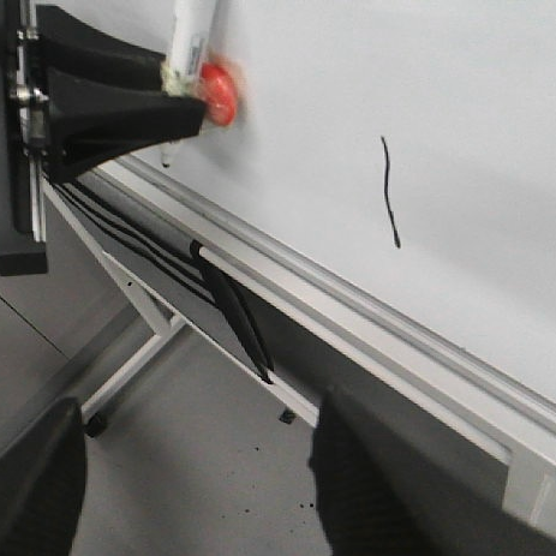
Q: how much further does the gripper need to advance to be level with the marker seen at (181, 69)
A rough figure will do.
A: 17 cm.
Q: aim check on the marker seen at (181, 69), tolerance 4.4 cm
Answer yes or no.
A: No.
